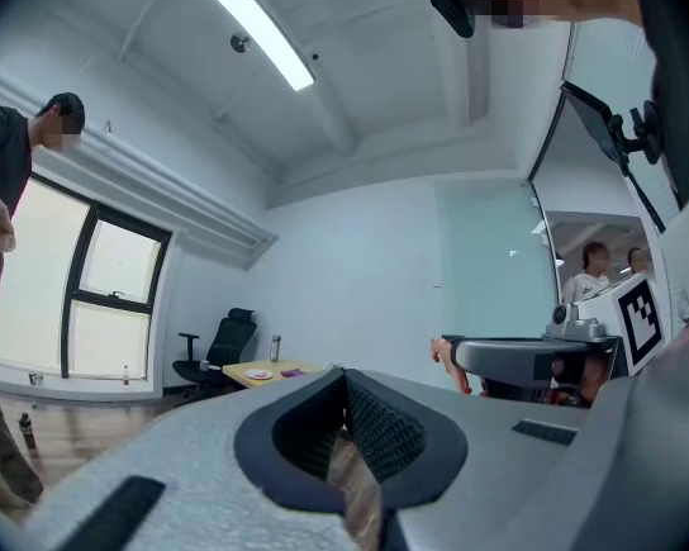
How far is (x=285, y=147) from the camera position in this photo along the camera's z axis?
95.41 inches

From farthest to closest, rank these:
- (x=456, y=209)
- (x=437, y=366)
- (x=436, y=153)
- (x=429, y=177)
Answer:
(x=436, y=153) → (x=429, y=177) → (x=456, y=209) → (x=437, y=366)

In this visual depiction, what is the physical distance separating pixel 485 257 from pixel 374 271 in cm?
94.5

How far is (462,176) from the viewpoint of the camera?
1514mm

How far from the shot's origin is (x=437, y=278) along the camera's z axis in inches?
57.59

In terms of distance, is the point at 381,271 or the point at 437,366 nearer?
the point at 437,366

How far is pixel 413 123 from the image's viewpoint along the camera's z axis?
204.9 centimetres

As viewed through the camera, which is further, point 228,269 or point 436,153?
point 228,269

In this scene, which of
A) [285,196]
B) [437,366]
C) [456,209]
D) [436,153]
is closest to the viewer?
[437,366]

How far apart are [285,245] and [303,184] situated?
1052mm

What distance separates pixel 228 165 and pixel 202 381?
2.490 metres

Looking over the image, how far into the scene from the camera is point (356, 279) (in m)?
1.774

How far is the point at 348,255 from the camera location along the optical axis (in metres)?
1.871

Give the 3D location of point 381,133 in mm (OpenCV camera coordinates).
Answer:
(504, -1914, 2209)

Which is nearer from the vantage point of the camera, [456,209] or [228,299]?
[456,209]

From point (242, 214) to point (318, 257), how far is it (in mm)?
960

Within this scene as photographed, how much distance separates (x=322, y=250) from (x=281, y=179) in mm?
1758

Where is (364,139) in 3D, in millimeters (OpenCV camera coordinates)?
(273, -1878, 2318)

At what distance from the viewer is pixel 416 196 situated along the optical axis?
170.0 cm

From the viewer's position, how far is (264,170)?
2603 mm

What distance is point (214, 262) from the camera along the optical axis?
209.7cm

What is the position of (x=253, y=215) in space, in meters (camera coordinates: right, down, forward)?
(-1.276, -0.843, 2.487)

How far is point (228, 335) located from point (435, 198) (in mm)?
2644
